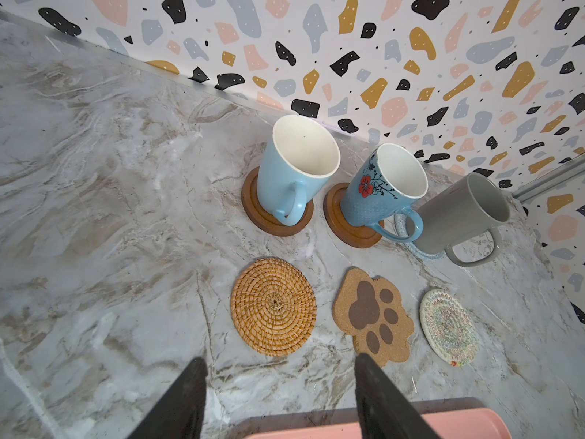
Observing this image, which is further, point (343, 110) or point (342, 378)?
point (343, 110)

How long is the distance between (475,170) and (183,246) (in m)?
0.716

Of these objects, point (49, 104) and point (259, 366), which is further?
point (49, 104)

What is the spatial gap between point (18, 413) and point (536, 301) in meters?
0.779

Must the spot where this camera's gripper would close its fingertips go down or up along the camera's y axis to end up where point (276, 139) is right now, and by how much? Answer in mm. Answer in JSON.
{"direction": "up", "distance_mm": 138}

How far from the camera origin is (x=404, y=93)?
480mm

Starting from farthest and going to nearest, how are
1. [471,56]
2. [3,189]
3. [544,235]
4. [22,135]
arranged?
[544,235] > [471,56] > [22,135] > [3,189]

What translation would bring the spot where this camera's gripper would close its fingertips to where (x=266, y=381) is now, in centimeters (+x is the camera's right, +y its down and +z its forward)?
(-2.3, 10.6, 16.0)

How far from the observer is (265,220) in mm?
329

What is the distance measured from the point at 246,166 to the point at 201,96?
0.139 metres

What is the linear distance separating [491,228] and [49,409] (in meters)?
0.515

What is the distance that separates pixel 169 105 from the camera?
364 mm

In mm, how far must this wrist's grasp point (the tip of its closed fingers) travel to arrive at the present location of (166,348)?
192

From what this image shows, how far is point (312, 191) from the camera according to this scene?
27.5 cm

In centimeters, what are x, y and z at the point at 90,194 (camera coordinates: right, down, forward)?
(-22.6, -2.6, 26.4)

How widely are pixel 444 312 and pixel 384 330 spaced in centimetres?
12.7

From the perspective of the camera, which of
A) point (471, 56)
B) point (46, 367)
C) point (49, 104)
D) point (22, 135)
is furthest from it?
point (471, 56)

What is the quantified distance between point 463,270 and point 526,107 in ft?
1.083

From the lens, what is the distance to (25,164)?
252mm

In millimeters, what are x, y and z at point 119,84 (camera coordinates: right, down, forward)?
(-247, -179, 345)

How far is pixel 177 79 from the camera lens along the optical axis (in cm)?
40.2

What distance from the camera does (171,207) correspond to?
0.295m

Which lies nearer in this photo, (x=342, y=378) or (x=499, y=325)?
(x=342, y=378)

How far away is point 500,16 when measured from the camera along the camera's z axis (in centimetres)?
38.8

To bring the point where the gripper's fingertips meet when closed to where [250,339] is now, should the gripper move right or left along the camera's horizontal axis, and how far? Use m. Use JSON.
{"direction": "left", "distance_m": 0.041}

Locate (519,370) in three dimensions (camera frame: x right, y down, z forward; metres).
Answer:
(0.364, 0.228, 0.408)

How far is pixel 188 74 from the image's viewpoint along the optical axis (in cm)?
42.5
